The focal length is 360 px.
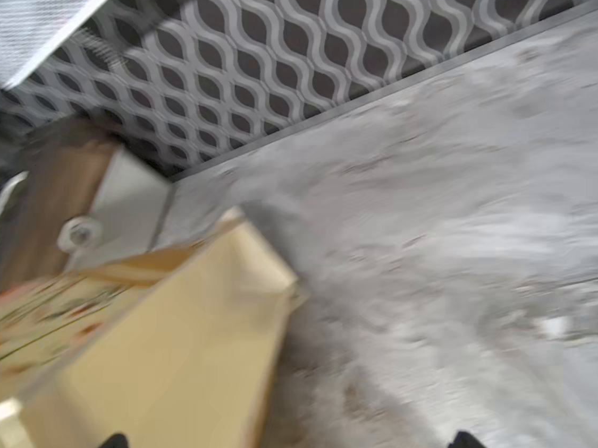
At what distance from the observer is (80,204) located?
62.6 centimetres

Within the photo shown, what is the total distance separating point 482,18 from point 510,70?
11.1cm

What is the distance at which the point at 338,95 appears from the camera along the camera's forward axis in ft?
1.974

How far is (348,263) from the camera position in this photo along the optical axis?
436 millimetres

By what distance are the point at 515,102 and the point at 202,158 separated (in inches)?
21.42

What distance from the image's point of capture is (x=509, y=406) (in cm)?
29.2

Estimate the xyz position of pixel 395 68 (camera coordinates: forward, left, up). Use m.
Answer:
(0.558, -0.144, 0.215)

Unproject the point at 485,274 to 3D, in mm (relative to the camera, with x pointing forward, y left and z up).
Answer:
(347, -181, -47)

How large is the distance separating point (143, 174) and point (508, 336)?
2.251 ft

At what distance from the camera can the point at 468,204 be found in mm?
386

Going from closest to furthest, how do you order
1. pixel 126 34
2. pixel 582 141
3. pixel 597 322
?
1. pixel 597 322
2. pixel 582 141
3. pixel 126 34

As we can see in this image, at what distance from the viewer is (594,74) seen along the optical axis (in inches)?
14.62

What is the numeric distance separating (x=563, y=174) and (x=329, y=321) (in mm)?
274

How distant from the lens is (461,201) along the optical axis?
392 mm

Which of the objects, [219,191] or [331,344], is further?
[219,191]

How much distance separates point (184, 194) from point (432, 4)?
0.502m

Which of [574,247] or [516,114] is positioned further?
[516,114]

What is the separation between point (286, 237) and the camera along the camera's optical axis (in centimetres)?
51.0

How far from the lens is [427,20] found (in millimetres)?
502

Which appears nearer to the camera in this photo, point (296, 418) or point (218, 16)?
point (296, 418)

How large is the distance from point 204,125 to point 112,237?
26.0cm

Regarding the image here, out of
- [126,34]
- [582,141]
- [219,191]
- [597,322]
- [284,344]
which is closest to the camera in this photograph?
[597,322]

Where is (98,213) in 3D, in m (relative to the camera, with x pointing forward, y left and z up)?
(0.651, 0.367, 0.016)
